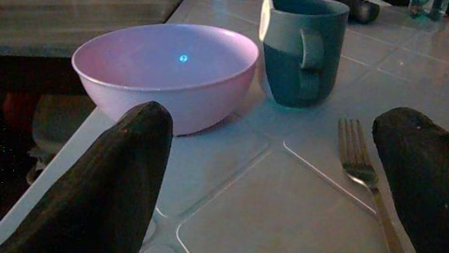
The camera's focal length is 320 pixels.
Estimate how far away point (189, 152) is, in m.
0.232
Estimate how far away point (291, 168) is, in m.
0.224
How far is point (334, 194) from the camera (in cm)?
20.3
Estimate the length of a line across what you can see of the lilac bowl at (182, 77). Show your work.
Real size ≈ 13.3 cm
Edge pixels: (75, 51), (245, 93)
Size in the image = sqrt((245 - 75)^2 + (93 - 51)^2) = 175 px
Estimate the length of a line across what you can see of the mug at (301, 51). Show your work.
Real size ≈ 6.9 cm
Edge pixels: (263, 45), (339, 58)
Size in the image = sqrt((339 - 263)^2 + (58 - 45)^2) = 77 px
